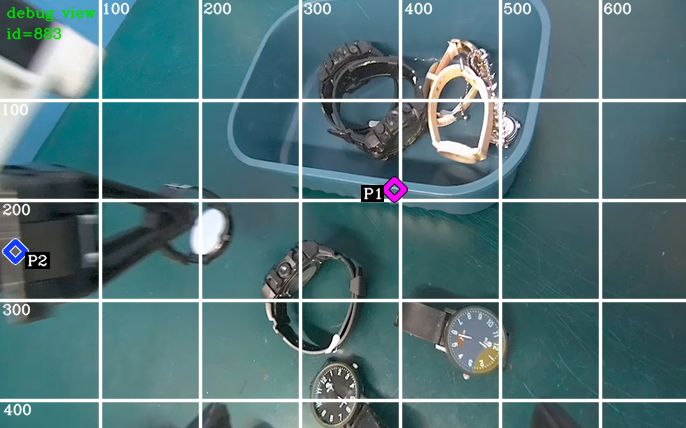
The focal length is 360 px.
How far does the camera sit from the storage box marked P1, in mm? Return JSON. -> {"estimate_mm": 243}
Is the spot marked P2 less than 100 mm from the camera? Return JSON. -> {"estimate": false}
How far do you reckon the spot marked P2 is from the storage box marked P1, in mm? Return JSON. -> {"estimate_mm": 199}
